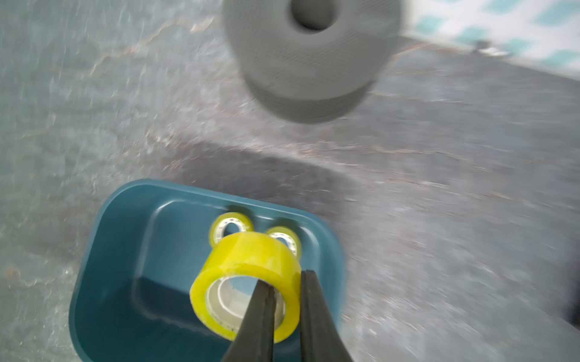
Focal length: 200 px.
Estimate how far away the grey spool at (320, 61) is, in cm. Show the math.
Real size: about 15.4 cm
Opposite edges: (238, 61), (386, 61)
Size in pixels = 386 - 238 = 148 px
Distance from the camera = focal length * real size / size in pixels = 200 * 15.4 / 148 = 20.8 cm
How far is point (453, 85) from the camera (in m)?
0.272
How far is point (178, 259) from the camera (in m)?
0.251
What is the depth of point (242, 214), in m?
0.251
